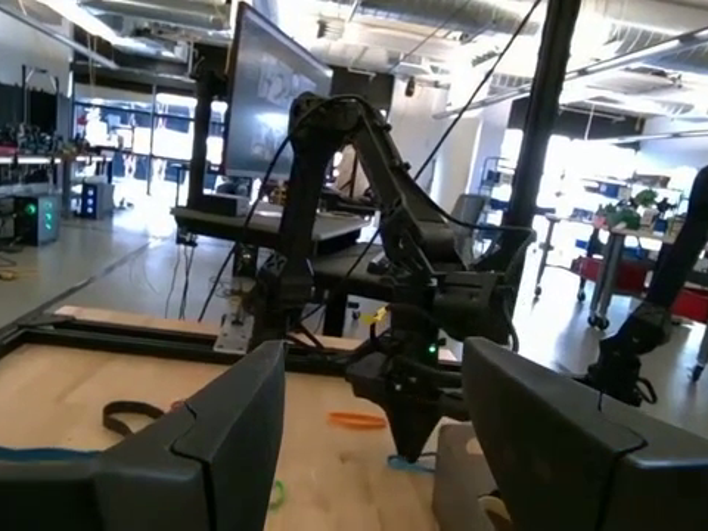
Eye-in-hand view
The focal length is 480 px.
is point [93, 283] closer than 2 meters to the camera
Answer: no
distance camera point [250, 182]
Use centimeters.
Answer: 143.8
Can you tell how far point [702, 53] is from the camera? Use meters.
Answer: 4.661
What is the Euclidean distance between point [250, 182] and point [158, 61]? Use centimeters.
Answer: 500.7
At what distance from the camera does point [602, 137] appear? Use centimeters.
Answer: 559.3
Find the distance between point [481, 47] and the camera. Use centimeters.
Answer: 547.8
